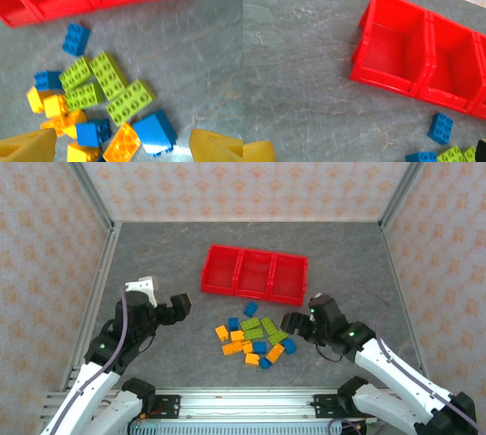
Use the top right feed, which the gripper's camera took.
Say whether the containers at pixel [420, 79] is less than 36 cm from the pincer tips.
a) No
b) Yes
b) Yes

